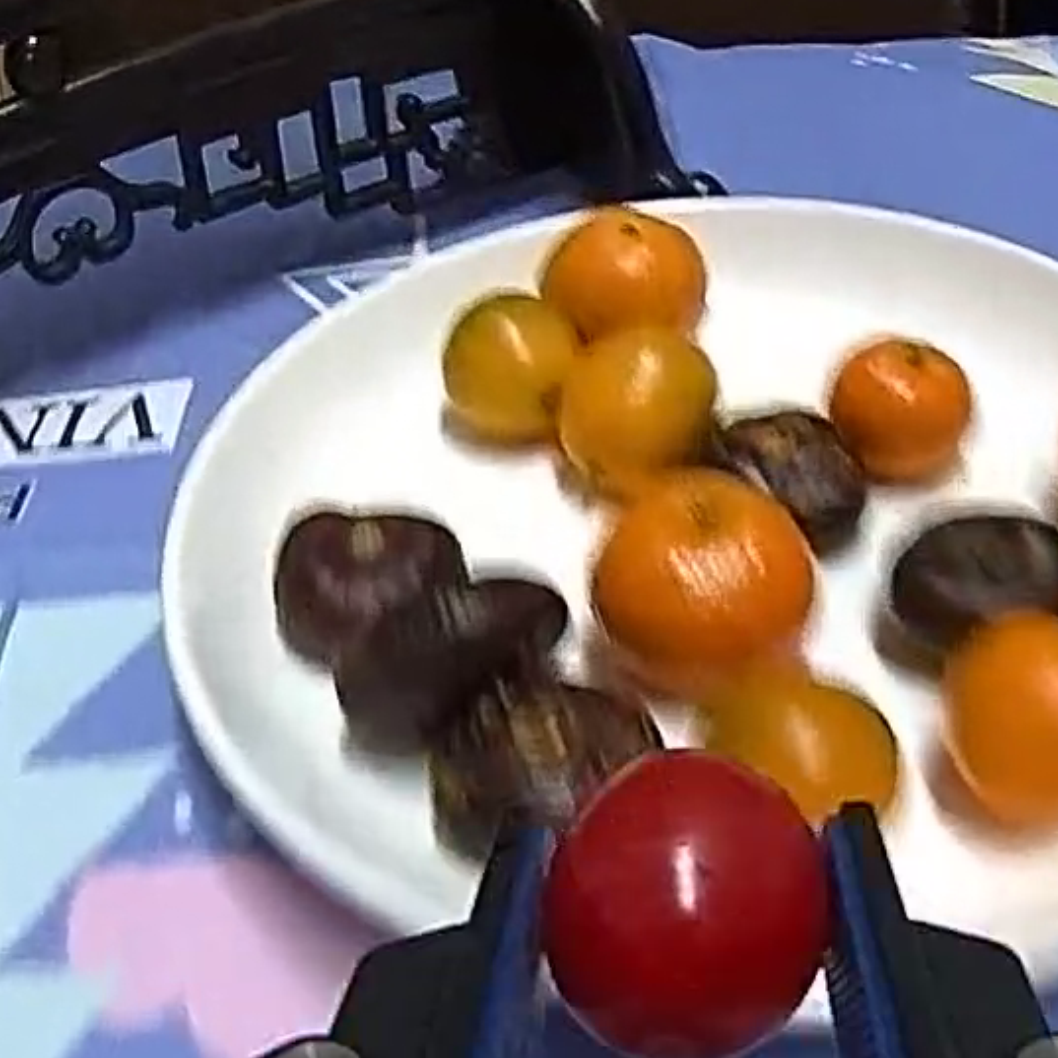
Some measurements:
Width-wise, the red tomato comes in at 29 millimeters.
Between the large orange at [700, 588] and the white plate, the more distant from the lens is the white plate.
